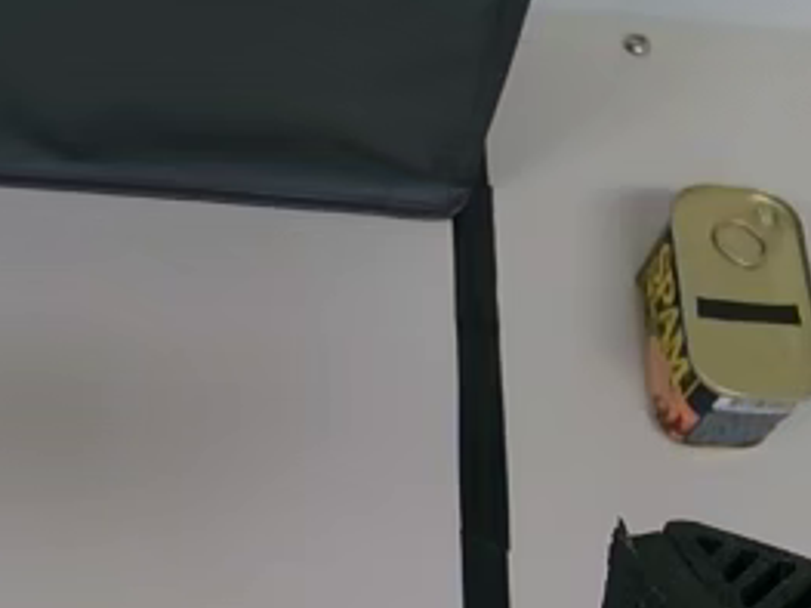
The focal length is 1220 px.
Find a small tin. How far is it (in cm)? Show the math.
Location: (738, 359)
Edge pixels: (723, 190), (743, 446)
Size in pixels = √((743 − 723)² + (446 − 190)²) = 257 px
True size ≈ 10.5 cm
Distance = focal length × true size ÷ size in pixels = 1220 × 10.5 ÷ 257 = 49.8 cm
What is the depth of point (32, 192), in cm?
52.8
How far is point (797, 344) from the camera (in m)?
0.467
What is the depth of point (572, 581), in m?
0.469
